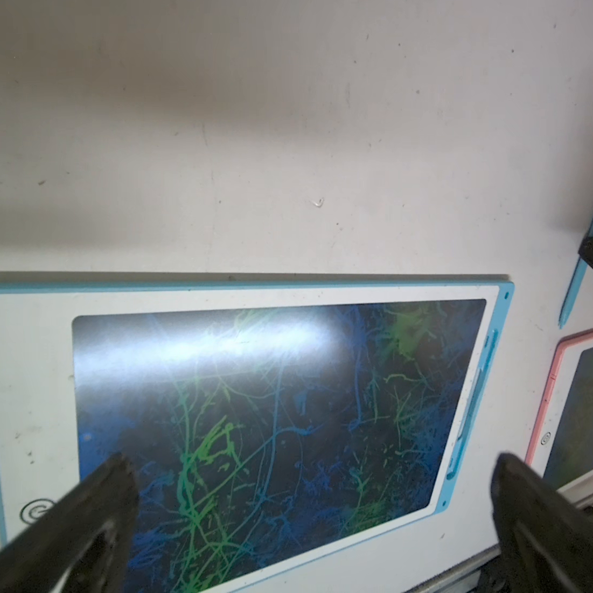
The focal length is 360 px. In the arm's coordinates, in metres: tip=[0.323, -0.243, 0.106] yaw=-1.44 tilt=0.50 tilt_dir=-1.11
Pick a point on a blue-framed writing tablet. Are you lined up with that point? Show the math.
Blue-framed writing tablet: at (34, 395)
Spot straight below the gripper: (226, 327)
Error right in the image ≈ -0.077 m
Error up in the image ≈ -0.012 m
Image right, in the arm's axes = (cos(yaw), sin(yaw)) = (cos(-1.44), sin(-1.44)) = (0.130, -0.991)
Image up, in the arm's axes = (-sin(yaw), cos(yaw)) = (0.991, 0.130)
Move = error right · image right + error up · image up = -0.077 · (0.130, -0.991) + (-0.012) · (0.991, 0.130) = (-0.022, 0.075) m
Goal = tip + move = (0.323, -0.243) + (-0.022, 0.075) = (0.301, -0.168) m
Length of the move = √((-0.022)² + 0.075²) = 0.078 m
Lined up (within 0.02 m)? 0.078 ≥ 0.02, so no
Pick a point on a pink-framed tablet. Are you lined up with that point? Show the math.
Pink-framed tablet: at (559, 389)
Spot straight below the gripper: (226, 327)
Error right in the image ≈ 0.290 m
Error up in the image ≈ -0.121 m
Image right, in the arm's axes = (cos(yaw), sin(yaw)) = (cos(-1.44), sin(-1.44)) = (0.130, -0.991)
Image up, in the arm's axes = (-sin(yaw), cos(yaw)) = (0.991, 0.130)
Move = error right · image right + error up · image up = 0.290 · (0.130, -0.991) + (-0.121) · (0.991, 0.130) = (-0.082, -0.303) m
Goal = tip + move = (0.323, -0.243) + (-0.082, -0.303) = (0.241, -0.546) m
Length of the move = √((-0.082)² + (-0.303)²) = 0.314 m
Lined up (within 0.02 m)? 0.314 ≥ 0.02, so no
